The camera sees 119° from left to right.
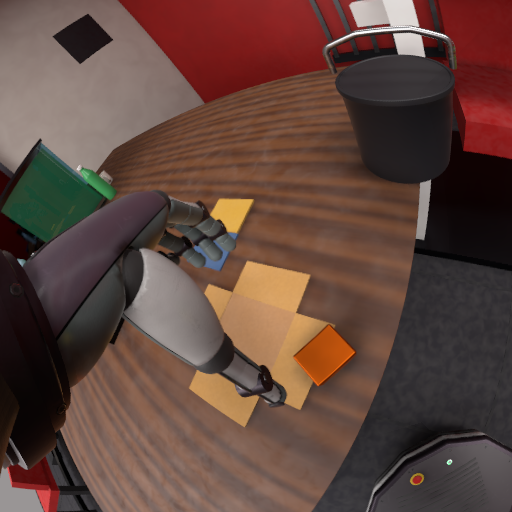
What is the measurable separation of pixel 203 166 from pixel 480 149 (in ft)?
3.134

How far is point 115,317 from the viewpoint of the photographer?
0.210 feet

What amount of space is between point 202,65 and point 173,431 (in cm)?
376.4

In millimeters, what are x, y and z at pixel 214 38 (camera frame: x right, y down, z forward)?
(-511, -2678, 2159)

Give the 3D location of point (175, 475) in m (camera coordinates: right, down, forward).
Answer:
(-0.135, 0.369, 0.280)

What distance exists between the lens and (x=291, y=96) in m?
0.673

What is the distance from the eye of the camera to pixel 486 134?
18.95 inches

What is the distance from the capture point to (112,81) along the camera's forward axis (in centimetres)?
212.7

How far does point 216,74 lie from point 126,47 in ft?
4.401

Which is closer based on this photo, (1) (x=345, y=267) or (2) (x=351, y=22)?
(1) (x=345, y=267)

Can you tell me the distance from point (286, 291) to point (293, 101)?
1.989 ft

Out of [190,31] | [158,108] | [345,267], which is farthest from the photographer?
[158,108]

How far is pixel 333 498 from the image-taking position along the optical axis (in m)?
0.672

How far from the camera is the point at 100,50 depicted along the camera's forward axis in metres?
1.830

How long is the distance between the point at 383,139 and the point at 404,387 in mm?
1002

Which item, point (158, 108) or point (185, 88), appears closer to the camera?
point (158, 108)

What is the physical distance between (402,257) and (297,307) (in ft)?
0.540

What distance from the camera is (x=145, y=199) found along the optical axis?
10.1cm

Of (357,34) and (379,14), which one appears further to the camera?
(379,14)

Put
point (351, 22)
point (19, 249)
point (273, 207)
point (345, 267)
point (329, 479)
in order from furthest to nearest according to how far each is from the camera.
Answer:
point (19, 249)
point (351, 22)
point (273, 207)
point (345, 267)
point (329, 479)

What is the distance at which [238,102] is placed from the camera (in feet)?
2.792

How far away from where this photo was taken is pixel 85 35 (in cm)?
158.3

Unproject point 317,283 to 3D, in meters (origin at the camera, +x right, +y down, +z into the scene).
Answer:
(0.088, 0.040, 0.345)
